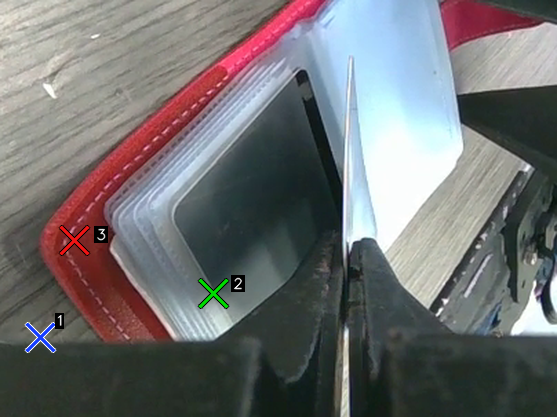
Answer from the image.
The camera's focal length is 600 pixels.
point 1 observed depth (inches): 4.8
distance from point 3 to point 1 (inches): 0.8
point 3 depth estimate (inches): 4.6
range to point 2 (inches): 5.5
